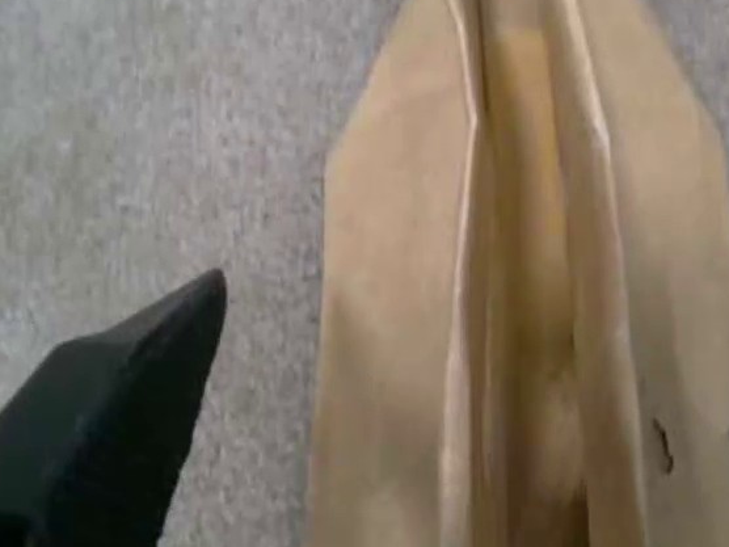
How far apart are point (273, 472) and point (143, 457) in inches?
2.64

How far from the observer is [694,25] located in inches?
6.90

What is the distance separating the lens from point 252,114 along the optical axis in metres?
0.189

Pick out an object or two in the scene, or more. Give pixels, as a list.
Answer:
- flattened brown paper bag (525, 343)

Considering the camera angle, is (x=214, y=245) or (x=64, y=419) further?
(x=214, y=245)

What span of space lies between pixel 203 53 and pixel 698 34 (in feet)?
0.477

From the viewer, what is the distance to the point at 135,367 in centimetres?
9.6

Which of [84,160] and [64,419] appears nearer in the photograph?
[64,419]

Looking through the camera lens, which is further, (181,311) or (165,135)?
(165,135)

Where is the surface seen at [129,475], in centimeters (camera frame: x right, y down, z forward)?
(-3.3, 2.1, 9.4)

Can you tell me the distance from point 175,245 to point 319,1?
2.71 inches

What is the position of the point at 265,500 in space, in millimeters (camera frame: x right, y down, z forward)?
(-24, 42, 161)

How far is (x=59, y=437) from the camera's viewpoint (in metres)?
0.085

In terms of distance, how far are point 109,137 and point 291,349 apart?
73 mm

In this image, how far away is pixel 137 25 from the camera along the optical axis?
20.3cm

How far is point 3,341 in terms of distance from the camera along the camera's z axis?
18.0cm

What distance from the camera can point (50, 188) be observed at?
191 mm

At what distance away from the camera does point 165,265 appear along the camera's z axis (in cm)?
18.0
